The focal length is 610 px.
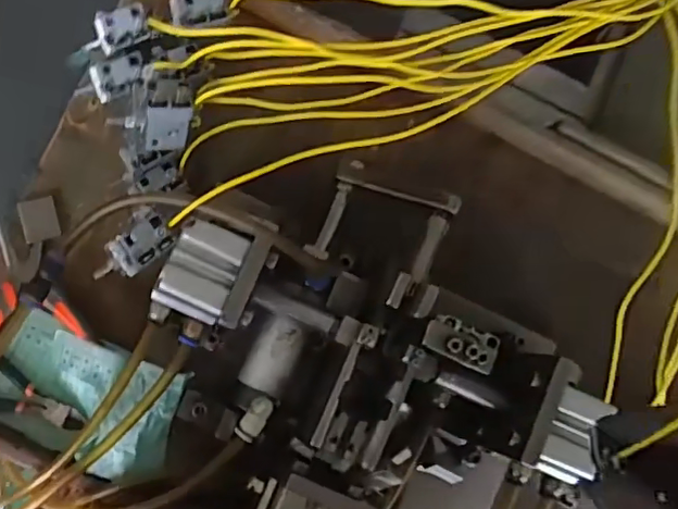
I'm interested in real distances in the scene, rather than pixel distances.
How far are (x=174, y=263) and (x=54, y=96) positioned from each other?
240 mm

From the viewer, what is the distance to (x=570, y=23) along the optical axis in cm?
41.3

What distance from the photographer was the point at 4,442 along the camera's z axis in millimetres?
385

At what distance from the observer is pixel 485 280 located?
567mm

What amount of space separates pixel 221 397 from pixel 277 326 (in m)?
0.065

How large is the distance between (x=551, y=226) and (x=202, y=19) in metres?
0.318

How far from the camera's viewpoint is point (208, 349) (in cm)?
42.9

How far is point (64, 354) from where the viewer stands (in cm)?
41.8

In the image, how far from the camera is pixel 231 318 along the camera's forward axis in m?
0.375

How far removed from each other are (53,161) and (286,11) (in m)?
0.213

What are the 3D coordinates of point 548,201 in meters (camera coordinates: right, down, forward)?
(0.160, -0.041, 0.543)

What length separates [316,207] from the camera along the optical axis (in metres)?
0.456

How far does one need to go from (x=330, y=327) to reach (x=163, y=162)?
163mm

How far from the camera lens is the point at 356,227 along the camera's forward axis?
0.480 m

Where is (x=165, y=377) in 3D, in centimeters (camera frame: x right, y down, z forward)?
(-11.6, 8.2, 38.9)

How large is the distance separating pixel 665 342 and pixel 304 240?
253 mm

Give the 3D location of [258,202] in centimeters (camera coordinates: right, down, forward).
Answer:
(-6.2, -3.8, 45.2)

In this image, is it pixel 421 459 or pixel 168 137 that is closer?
pixel 168 137

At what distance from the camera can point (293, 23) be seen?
0.486 meters
